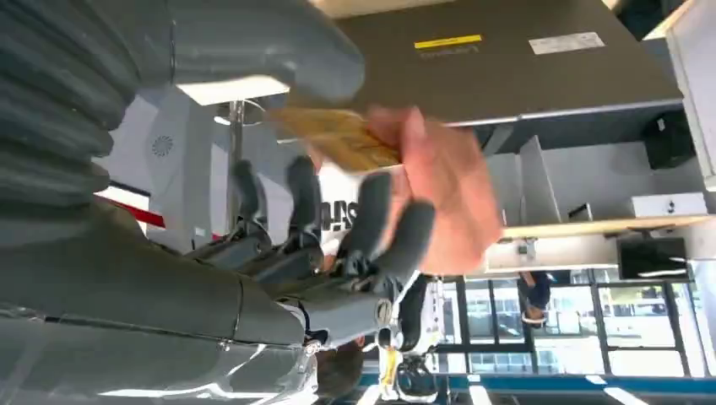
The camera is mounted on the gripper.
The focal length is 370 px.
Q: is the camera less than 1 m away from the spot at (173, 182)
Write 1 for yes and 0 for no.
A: 0
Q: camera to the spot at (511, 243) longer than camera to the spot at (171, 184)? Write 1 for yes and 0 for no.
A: 1
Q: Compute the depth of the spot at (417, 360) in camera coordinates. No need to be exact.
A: About 1.9 m from the camera.
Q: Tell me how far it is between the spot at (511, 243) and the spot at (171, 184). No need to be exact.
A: I get 2.3 m.
